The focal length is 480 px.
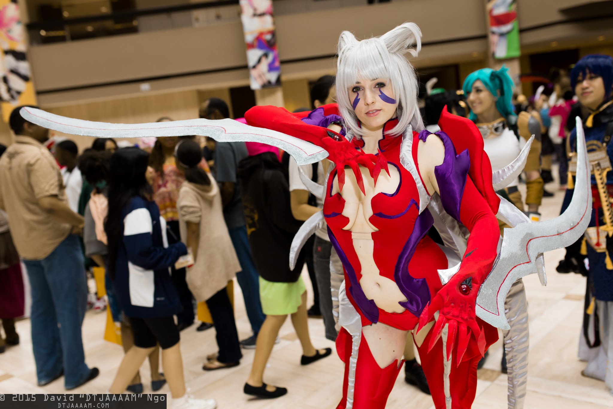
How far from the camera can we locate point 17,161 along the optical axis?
330 cm

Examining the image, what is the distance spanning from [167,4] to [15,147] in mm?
14149

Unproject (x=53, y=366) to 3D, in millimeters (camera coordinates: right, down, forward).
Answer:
(-1861, 1191, 3535)

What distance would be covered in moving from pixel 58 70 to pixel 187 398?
40.8ft

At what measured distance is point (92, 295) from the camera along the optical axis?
5465 mm

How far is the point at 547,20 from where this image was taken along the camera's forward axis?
11.9 metres

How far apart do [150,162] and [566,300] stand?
3383mm

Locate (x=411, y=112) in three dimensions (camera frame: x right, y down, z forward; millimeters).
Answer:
(336, -295, 1546)

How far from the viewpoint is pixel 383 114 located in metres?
1.53

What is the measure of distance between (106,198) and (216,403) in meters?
1.53

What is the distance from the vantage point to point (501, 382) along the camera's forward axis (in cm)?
272

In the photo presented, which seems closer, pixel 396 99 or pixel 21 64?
pixel 396 99

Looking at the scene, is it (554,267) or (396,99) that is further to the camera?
(554,267)

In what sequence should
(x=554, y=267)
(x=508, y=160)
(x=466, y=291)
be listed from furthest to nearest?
(x=554, y=267) → (x=508, y=160) → (x=466, y=291)

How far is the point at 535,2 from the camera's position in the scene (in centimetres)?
1198

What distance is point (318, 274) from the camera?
110 inches

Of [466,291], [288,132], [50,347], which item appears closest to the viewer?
[466,291]

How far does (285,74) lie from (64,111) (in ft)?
22.0

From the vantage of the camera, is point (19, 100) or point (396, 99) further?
point (19, 100)

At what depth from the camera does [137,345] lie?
2.73m

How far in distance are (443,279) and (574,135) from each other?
1.62 metres

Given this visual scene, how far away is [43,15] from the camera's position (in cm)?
1520

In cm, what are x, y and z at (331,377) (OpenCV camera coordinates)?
(16, 109, 305)
